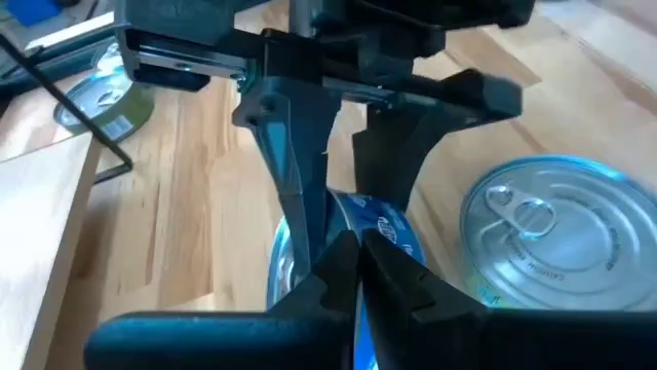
Who is nearer to the camera, point (104, 295) or point (376, 334)? Answer in a sentence.
Between point (104, 295) and point (376, 334), the one closer to the camera is point (376, 334).

Who is nearer to the camera, point (28, 338) or point (95, 99)? Answer in a sentence.
Between point (28, 338) and point (95, 99), the one closer to the camera is point (28, 338).

Who is nearer to the camera, point (500, 79) or point (578, 68)? Answer in a sentence.
Between point (500, 79) and point (578, 68), the one closer to the camera is point (500, 79).

Report the depth value at point (496, 160). Roughly is fine. Tell me briefly.
The camera depth at point (496, 160) is 8 in.

I want to know how far point (104, 295) is from point (496, 160). Roughly is fine. Tell me briefly.
Point (104, 295) and point (496, 160) are 11 in apart.

